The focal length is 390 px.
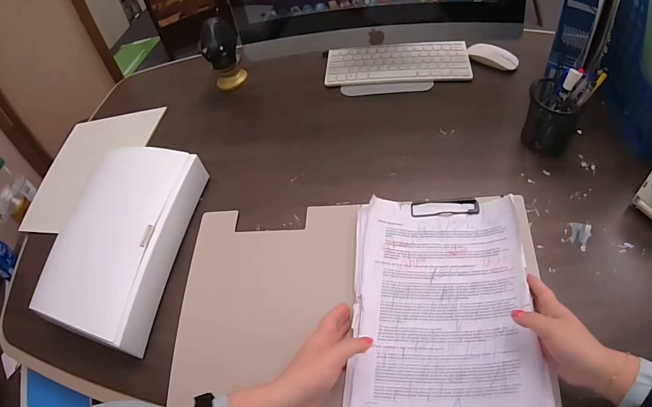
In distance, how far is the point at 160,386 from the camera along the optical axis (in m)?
0.438

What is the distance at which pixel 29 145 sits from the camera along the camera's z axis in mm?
1053

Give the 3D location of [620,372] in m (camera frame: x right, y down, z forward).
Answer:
(0.270, 0.159, 0.259)

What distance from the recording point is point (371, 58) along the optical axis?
72.8cm

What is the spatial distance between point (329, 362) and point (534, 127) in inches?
18.21

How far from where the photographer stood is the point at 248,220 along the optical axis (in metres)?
0.571

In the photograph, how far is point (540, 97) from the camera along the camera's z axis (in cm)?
50.9

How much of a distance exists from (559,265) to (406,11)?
876 millimetres

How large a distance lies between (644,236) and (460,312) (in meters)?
0.318

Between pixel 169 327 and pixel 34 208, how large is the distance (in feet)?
1.571

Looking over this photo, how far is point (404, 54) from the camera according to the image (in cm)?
71.5

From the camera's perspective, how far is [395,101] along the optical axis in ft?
2.217

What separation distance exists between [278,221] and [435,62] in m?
0.427

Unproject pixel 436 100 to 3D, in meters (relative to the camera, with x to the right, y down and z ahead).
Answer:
(0.197, -0.188, 0.665)

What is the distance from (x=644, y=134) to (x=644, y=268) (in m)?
0.254

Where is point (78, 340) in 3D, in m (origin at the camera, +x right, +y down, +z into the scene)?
(-0.370, 0.192, 0.459)

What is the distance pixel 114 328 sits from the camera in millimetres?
436

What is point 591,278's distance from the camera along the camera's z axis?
414 mm
